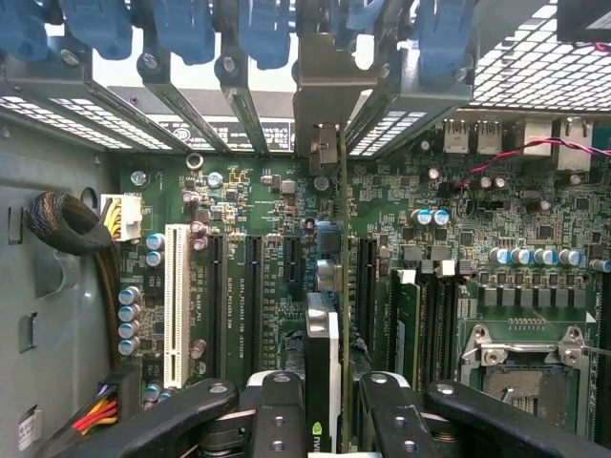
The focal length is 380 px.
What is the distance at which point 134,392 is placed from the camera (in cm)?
19.6

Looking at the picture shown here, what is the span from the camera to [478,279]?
21.3 centimetres

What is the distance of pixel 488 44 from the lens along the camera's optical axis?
0.363ft

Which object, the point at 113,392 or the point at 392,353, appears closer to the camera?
the point at 113,392

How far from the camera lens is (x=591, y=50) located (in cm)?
11.3

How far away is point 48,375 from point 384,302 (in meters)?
0.17

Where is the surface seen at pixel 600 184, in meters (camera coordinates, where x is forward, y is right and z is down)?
(0.214, 0.171, -0.028)

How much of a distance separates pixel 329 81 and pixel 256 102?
0.395 ft

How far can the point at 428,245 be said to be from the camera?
211mm

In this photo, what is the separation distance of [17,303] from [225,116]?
131 mm

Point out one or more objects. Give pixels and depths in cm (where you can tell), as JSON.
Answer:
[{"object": "green motherboard", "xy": [247, 190], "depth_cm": 20.8}, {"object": "gpu", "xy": [324, 333]}, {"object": "CPU socket", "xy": [519, 353], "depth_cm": 21.3}]

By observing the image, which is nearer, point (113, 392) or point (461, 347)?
point (113, 392)

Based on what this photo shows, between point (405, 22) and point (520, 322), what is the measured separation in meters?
0.19

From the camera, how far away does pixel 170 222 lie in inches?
8.14

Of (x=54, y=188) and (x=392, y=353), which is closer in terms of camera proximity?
(x=54, y=188)

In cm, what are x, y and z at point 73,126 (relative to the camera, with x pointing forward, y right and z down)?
(14.6, -9.0, -4.2)

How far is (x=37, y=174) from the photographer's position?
150 millimetres

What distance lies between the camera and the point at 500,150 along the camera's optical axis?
195mm
